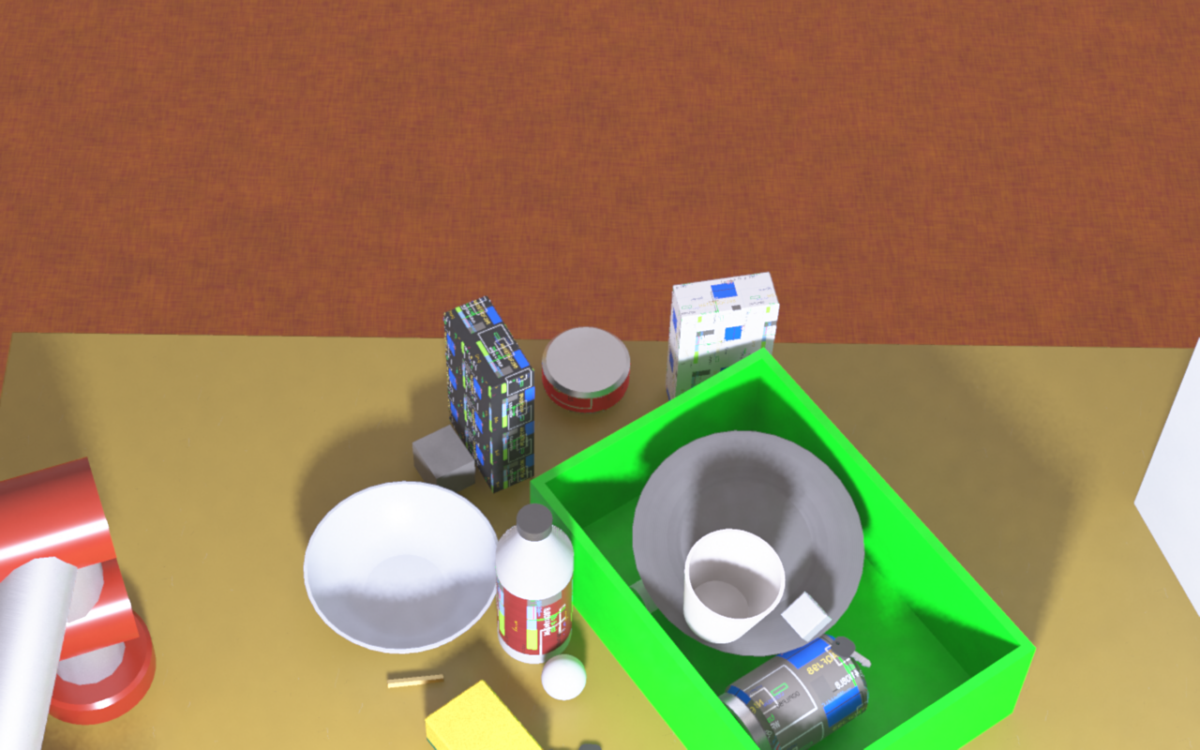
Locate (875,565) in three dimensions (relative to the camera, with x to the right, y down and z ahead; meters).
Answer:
(0.254, 0.176, 2.147)

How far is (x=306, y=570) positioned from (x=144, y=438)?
246 mm

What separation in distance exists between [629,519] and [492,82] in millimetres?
1503

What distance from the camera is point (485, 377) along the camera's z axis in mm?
2057

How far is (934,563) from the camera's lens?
2041 mm

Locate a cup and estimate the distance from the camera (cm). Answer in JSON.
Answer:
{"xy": [730, 584], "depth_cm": 203.5}

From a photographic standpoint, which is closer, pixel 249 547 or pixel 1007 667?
pixel 1007 667

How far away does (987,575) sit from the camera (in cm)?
215.3

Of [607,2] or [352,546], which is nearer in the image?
[352,546]

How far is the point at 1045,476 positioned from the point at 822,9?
1.586 metres

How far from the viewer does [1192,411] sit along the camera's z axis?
2.034 metres

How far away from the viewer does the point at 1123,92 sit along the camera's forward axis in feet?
11.702

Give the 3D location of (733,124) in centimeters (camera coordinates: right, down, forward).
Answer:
(20.1, -37.8, 351.1)

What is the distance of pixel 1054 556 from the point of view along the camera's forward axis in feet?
7.106

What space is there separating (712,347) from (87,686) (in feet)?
2.095

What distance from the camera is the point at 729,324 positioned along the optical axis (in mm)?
2136

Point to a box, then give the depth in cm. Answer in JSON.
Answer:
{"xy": [490, 394], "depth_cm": 205.6}

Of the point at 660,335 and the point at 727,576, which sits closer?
the point at 727,576

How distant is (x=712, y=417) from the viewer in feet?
7.107
